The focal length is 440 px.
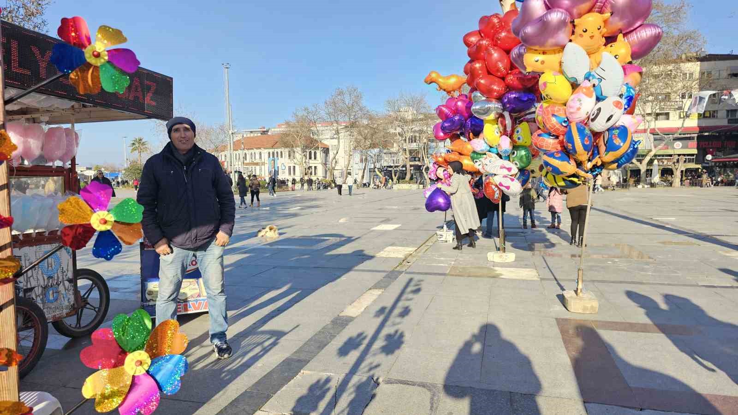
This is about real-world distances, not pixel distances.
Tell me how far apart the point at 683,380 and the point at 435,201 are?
5678 millimetres

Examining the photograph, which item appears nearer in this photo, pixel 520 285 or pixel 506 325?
pixel 506 325

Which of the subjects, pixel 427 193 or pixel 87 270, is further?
pixel 427 193

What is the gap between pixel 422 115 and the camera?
50938 mm

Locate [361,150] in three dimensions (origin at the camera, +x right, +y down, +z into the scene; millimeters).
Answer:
(-961, -7247, 55906)

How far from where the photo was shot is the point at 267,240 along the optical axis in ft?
33.2

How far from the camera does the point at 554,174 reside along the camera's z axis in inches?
206

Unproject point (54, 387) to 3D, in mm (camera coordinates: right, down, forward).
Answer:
(-2310, 1318, 3250)

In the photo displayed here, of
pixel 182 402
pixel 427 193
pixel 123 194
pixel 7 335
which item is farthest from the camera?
pixel 123 194

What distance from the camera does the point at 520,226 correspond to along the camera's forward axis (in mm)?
12297

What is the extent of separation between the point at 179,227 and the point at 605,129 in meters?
4.21

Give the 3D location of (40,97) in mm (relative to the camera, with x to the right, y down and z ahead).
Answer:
(-2484, -833, 3354)

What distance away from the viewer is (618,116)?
4.42 m

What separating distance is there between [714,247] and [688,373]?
6606 mm

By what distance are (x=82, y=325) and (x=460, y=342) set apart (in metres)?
3.72

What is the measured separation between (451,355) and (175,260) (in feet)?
7.73

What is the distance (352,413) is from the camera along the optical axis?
2848 mm

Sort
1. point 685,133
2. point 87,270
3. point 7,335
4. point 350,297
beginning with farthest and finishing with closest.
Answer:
point 685,133, point 350,297, point 87,270, point 7,335

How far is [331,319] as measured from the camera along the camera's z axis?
4676 mm

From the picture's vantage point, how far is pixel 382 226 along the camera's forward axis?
12680 mm

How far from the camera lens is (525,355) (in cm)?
365

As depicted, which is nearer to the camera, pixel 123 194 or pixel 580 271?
pixel 580 271

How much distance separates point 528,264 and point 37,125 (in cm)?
660
